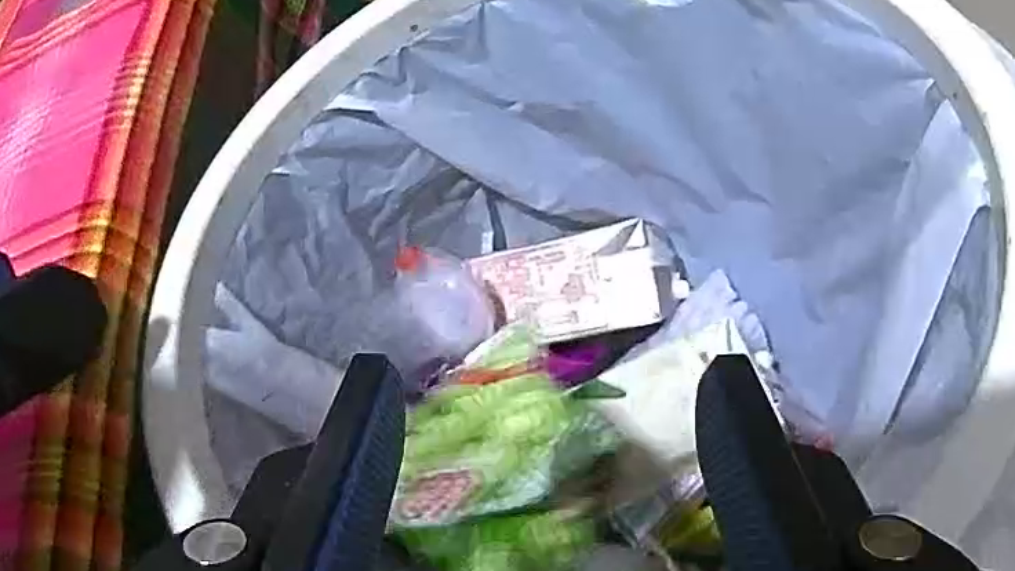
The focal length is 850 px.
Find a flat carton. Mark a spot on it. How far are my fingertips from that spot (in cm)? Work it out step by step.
Where the fingertips would meet: pixel (551, 404), depth ~ 12.9 cm
Flat carton: pixel (579, 276), depth ~ 29.8 cm
Forward = object depth - fingertip depth = 29.8 - 12.9 = 16.9 cm
Right of the fingertips ~ 1.1 cm
Down from the fingertips ~ 0.1 cm
Distance = sqrt(forward**2 + right**2 + down**2) = sqrt(16.9**2 + 1.1**2 + 0.1**2) = 16.9 cm
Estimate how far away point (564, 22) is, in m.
0.29
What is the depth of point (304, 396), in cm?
25.4
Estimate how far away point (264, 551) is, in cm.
7.8
